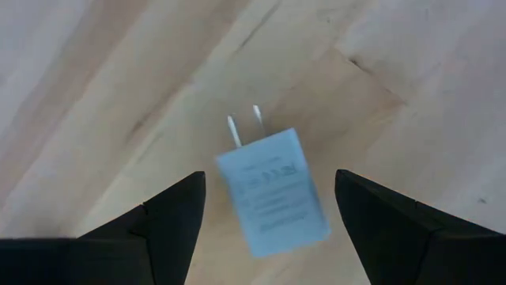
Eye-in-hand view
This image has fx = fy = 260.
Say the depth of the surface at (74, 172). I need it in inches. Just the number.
5.8
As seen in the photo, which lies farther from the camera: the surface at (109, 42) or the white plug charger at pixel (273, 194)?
surface at (109, 42)
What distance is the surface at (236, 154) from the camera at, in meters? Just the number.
0.112
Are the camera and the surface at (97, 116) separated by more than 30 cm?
no
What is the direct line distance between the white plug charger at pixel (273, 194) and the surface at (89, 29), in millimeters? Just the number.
138
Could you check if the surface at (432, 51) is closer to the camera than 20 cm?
yes
